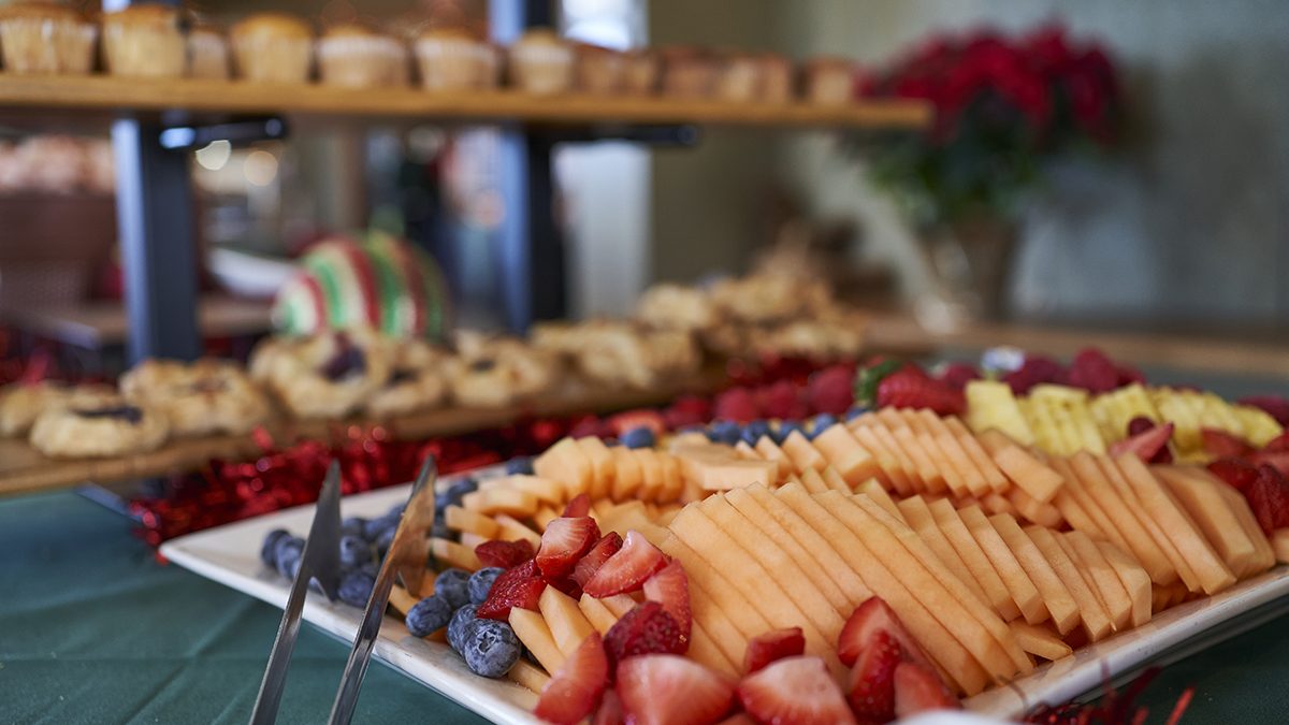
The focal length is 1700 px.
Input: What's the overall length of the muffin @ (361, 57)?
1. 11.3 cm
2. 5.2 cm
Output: 2
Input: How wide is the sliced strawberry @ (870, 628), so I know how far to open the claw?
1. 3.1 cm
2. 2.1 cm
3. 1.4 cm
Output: 1
